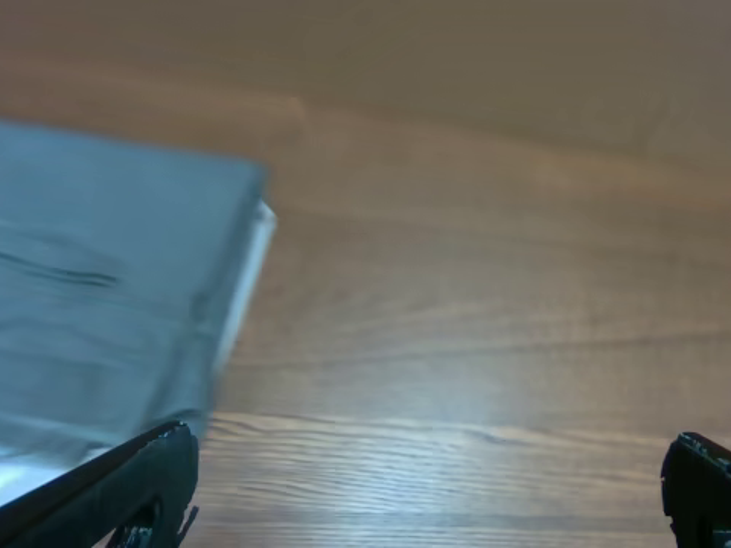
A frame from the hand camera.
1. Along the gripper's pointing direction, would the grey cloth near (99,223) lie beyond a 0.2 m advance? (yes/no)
Yes
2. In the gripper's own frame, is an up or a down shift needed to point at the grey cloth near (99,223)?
Down
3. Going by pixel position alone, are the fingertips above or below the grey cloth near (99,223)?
Below
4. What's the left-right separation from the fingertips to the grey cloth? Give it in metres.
0.252 m to the left
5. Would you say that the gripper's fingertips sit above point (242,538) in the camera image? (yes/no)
Yes
